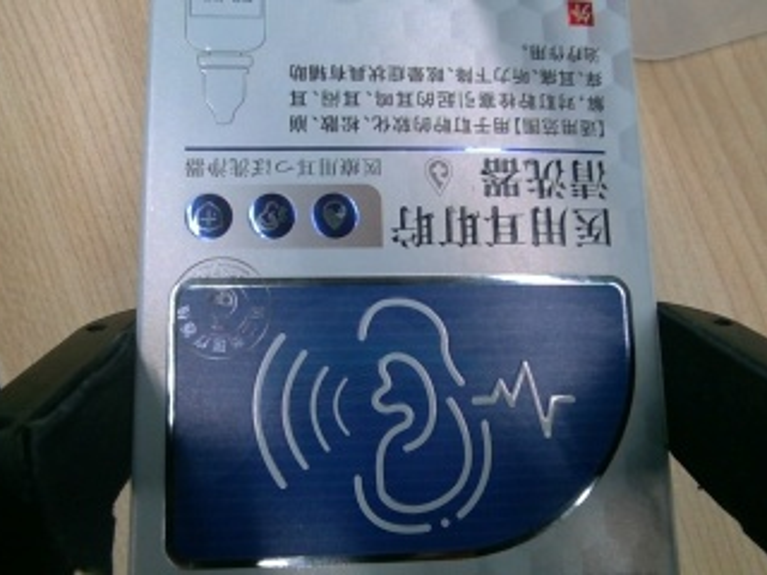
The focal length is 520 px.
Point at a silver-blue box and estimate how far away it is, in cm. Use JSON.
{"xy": [389, 288], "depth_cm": 7.8}
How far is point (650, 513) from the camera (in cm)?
7.6
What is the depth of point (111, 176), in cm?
12.3
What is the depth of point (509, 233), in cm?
8.1
